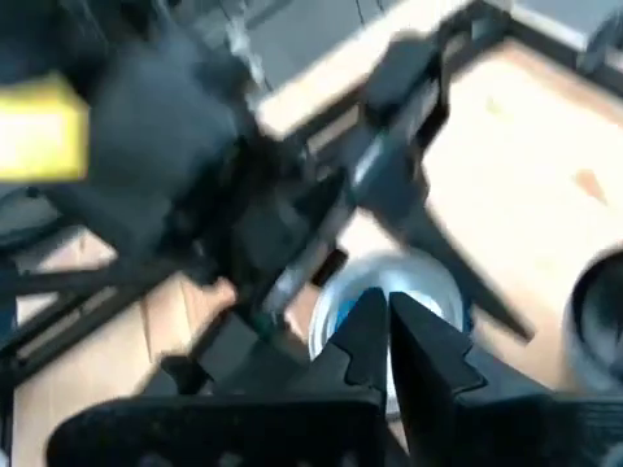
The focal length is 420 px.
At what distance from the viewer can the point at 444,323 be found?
0.264 feet

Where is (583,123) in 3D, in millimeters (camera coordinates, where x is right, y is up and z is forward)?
(262, 106, 376)

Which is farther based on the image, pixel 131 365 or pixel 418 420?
pixel 131 365

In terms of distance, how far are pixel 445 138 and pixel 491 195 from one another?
9.2 centimetres

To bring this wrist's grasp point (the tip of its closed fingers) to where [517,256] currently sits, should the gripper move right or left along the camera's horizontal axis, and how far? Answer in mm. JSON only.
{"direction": "right", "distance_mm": 155}

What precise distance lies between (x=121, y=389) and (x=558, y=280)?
0.446 m

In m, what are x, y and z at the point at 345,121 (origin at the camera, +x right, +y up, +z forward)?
(0.043, 0.136, 0.508)

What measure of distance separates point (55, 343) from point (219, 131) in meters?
0.535

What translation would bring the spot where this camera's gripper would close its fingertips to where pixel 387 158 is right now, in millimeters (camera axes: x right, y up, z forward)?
(4, 45, 37)

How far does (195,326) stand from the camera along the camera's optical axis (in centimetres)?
46.4

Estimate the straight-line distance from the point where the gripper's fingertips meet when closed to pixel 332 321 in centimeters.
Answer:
3.9

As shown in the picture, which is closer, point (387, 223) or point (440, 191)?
point (387, 223)

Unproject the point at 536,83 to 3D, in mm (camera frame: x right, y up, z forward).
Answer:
(240, 160, 423)

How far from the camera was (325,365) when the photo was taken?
2.59 inches

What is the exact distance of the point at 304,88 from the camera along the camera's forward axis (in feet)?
1.938

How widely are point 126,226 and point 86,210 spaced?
0.011m

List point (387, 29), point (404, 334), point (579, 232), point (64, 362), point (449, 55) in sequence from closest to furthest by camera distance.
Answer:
point (404, 334), point (579, 232), point (449, 55), point (64, 362), point (387, 29)

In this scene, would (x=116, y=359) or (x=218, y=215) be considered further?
(x=116, y=359)

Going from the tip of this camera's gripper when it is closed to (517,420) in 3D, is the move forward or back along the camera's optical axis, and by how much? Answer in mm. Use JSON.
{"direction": "back", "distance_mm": 69}

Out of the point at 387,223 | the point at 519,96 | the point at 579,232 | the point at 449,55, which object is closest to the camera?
the point at 387,223

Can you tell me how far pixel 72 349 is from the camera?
536 mm

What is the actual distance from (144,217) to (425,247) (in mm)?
88

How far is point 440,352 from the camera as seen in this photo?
0.226 ft

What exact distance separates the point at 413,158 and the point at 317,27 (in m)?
2.406

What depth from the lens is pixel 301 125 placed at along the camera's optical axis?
0.535 metres

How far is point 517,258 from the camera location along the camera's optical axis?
344 millimetres

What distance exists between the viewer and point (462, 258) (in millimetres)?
143
